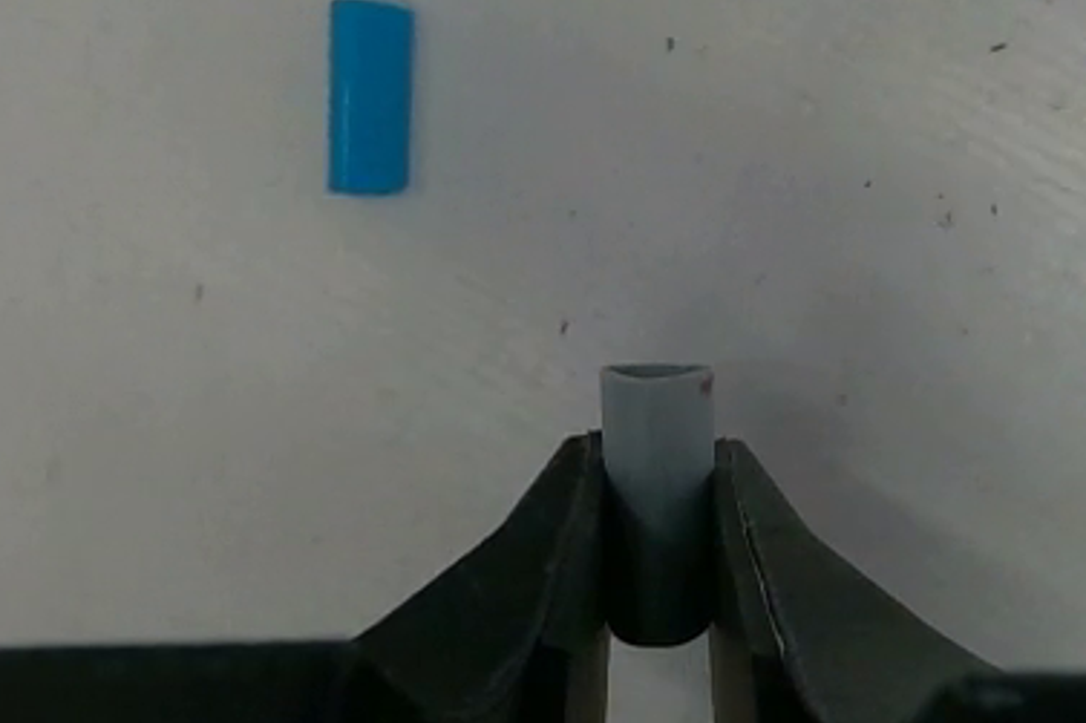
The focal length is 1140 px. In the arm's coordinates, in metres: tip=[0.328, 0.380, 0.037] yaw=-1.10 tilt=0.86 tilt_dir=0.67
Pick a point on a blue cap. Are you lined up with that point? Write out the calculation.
Blue cap: at (373, 36)
Going straight down, the gripper lands at: (657, 422)
Offset right in the picture ≈ -0.049 m
Offset up in the picture ≈ 0.055 m
Picture right, in the arm's axes = (cos(yaw), sin(yaw)) = (cos(-1.10), sin(-1.10)) = (0.454, -0.891)
Picture up, in the arm's axes = (-sin(yaw), cos(yaw)) = (0.891, 0.454)
Move = offset right * picture right + offset up * picture up = -0.049 * (0.454, -0.891) + 0.055 * (0.891, 0.454) = (0.027, 0.069) m
Goal = tip + move = (0.328, 0.380) + (0.027, 0.069) = (0.355, 0.449) m
Distance to move = sqrt(0.027^2 + 0.069^2) = 0.074 m
Lined up (within 0.02 m)? 0.074 >= 0.02, so no
